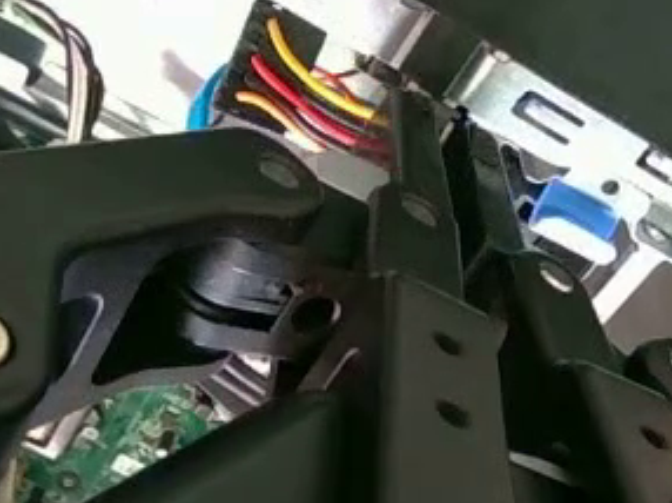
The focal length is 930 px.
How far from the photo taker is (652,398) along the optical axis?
0.334 feet

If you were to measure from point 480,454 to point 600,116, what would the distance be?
88 millimetres

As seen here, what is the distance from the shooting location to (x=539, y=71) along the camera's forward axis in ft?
0.479

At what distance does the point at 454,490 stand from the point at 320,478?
0.039ft

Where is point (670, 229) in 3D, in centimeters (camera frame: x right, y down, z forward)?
(6.5, -0.4, 17.8)

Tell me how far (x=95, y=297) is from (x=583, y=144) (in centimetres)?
9.3

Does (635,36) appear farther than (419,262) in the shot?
Yes

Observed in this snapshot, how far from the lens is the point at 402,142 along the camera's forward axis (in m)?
0.138

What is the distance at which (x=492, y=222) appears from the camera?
0.137 meters

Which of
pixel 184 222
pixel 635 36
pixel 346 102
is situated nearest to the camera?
pixel 184 222

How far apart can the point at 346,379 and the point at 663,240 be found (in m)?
0.109

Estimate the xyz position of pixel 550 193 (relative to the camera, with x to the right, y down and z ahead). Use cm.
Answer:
(4.1, -1.1, 17.4)

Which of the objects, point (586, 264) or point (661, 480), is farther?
point (586, 264)

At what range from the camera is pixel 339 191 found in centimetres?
12.2

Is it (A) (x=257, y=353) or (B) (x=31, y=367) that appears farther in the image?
(A) (x=257, y=353)

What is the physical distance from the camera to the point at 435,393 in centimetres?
8.5

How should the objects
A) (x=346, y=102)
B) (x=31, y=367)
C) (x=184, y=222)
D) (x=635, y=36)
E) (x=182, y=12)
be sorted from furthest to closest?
(x=182, y=12) → (x=346, y=102) → (x=635, y=36) → (x=184, y=222) → (x=31, y=367)

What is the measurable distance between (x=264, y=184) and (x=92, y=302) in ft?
0.082

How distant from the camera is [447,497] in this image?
74 mm

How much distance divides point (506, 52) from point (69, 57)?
0.171 m

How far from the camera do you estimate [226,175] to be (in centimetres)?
10.7

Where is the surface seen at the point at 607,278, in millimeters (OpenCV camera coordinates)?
(55, 5, 189)

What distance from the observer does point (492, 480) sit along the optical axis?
0.078 meters
